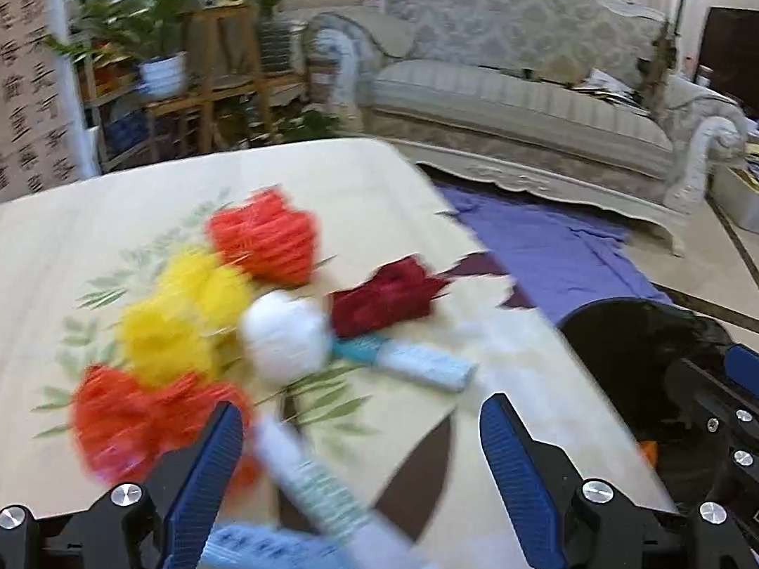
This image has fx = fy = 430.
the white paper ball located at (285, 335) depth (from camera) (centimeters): 19.3
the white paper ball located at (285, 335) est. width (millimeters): 41
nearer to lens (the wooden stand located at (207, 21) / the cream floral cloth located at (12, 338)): cream floral cloth
